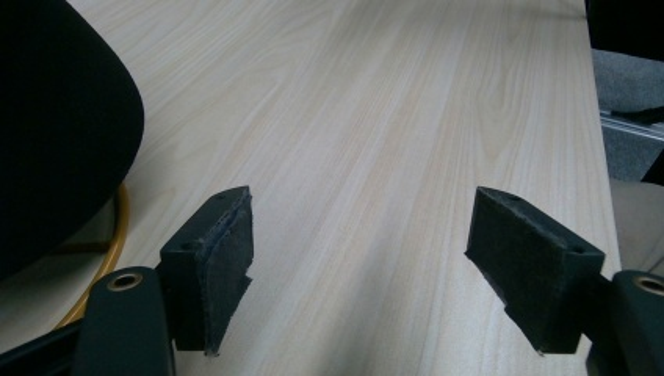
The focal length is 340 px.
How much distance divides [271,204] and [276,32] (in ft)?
0.622

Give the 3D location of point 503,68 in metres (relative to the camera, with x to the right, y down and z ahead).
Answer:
(0.140, -0.098, 0.276)

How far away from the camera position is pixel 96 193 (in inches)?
5.26

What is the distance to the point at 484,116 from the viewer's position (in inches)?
9.43

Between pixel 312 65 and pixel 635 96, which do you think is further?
pixel 635 96

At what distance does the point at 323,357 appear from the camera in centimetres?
14.4

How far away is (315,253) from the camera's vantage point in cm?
17.3

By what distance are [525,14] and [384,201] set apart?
0.906 ft

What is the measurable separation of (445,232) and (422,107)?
10.3 centimetres

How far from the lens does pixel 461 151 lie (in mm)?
219

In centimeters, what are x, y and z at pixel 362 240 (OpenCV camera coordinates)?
(1.6, 2.7, 17.8)

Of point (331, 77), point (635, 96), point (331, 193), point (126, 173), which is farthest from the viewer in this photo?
point (635, 96)

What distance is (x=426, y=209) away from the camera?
0.191 metres

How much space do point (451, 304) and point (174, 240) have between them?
0.131 metres

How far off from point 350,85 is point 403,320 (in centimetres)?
17.5

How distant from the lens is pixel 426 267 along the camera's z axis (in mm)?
170

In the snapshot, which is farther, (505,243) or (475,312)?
(475,312)

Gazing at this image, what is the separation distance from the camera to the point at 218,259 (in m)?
0.076

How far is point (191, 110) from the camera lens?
0.239m

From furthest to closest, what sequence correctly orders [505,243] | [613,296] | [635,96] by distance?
[635,96], [505,243], [613,296]

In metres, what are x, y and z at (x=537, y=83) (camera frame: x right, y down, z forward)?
(0.161, -0.082, 0.264)

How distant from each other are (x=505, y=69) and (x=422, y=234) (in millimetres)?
179

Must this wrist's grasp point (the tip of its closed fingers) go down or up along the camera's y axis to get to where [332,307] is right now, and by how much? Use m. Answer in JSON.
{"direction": "down", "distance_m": 0.048}

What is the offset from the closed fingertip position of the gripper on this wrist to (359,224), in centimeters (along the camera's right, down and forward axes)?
(0.5, 1.2, 7.1)

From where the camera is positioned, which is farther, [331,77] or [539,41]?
[539,41]

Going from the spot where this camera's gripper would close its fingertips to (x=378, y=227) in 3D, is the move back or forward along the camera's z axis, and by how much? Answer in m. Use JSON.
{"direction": "forward", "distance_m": 0.069}

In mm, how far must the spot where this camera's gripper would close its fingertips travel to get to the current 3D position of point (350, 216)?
74
